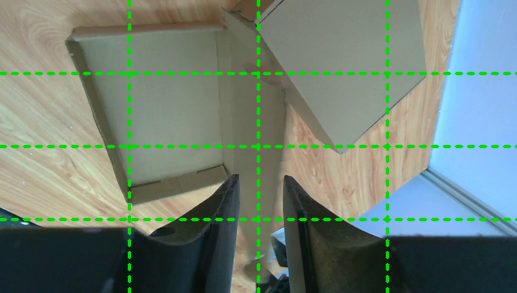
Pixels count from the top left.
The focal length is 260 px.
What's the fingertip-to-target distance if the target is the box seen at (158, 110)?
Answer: 20.9 centimetres.
